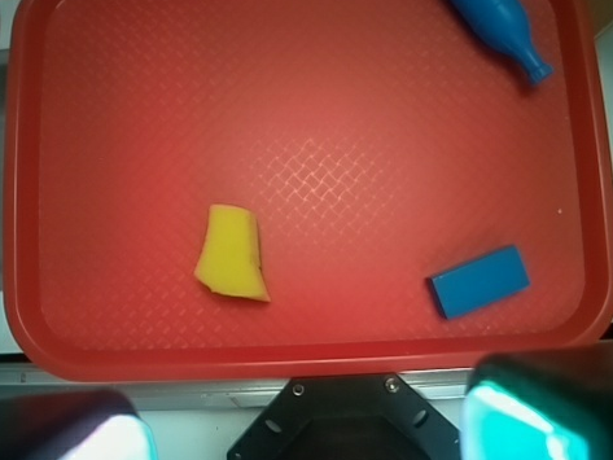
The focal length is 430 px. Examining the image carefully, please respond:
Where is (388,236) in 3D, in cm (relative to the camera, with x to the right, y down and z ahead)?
(5.9, 0.4, 30.8)

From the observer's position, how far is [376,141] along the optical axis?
1.045ft

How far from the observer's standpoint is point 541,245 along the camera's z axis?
0.307 meters

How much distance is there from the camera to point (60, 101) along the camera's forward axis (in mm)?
323

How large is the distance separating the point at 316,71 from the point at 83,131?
7.05 inches

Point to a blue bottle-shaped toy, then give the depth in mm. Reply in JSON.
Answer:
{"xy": [491, 8], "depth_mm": 304}

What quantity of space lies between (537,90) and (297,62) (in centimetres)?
18.4

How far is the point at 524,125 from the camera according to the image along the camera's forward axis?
1.051 feet

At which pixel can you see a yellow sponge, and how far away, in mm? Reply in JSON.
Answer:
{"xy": [233, 253], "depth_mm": 297}

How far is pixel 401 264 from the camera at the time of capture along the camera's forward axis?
0.304 m

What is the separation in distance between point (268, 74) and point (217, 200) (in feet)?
0.334

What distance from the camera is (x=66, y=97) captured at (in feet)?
1.061

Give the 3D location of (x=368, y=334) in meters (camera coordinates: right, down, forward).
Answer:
(0.044, 0.073, 0.296)

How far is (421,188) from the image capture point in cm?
31.3

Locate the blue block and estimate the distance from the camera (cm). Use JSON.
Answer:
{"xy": [478, 283], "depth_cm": 29.3}

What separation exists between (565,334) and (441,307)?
0.297 ft

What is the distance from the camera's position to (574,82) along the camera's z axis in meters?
0.317
